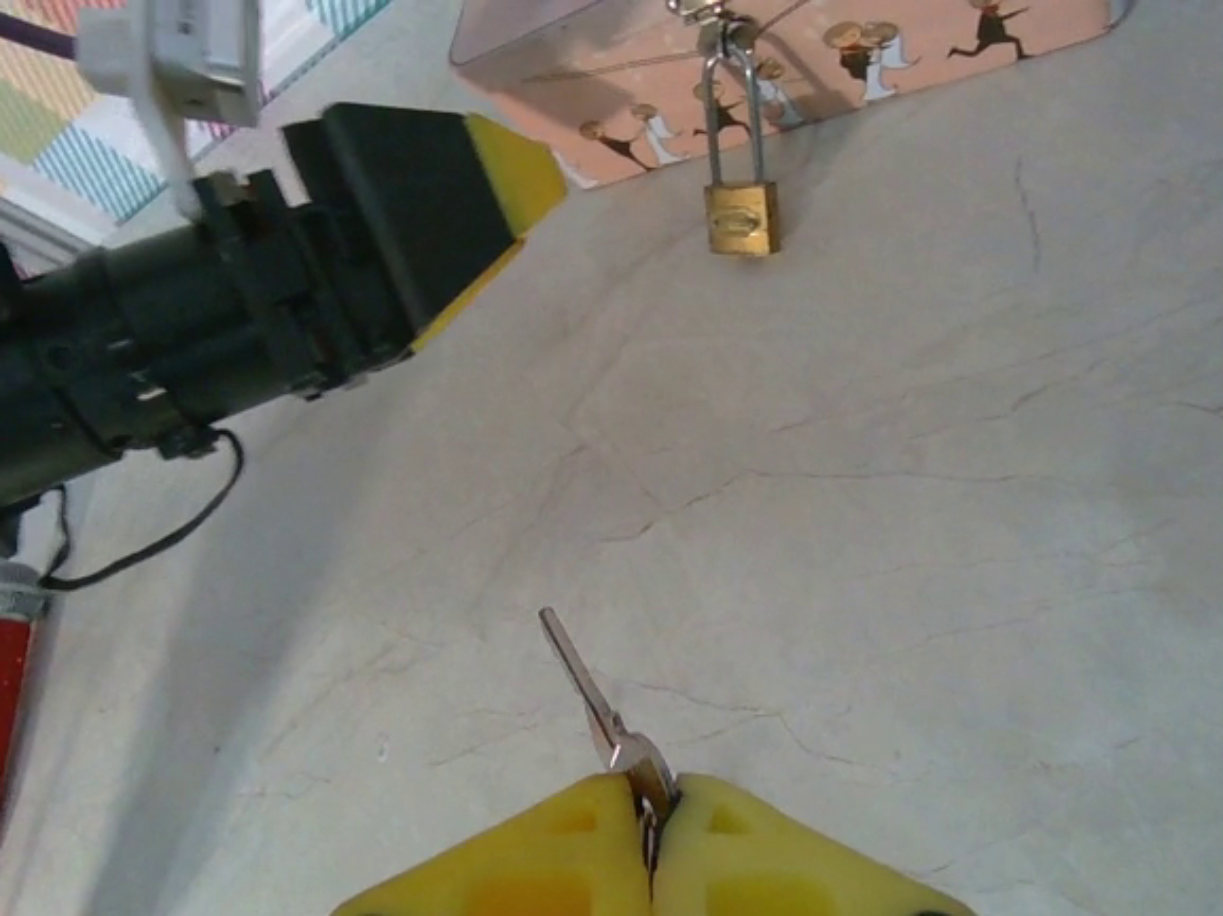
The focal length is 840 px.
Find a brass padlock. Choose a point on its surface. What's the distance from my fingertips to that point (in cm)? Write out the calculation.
Where the fingertips would meet: pixel (647, 826), depth ≈ 9.3 cm
Brass padlock: pixel (740, 210), depth ≈ 31.4 cm
Ahead = object depth - fingertip depth = 31.4 - 9.3 = 22.1 cm
Right of the fingertips ≈ 3.9 cm
Down from the fingertips ≈ -14.9 cm
Total distance = √(ahead² + right² + down²) = √(22.1² + 3.9² + (-14.9)²) = 26.9 cm
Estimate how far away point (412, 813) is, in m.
0.34
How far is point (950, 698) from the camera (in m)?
0.24
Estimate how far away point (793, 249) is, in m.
0.32
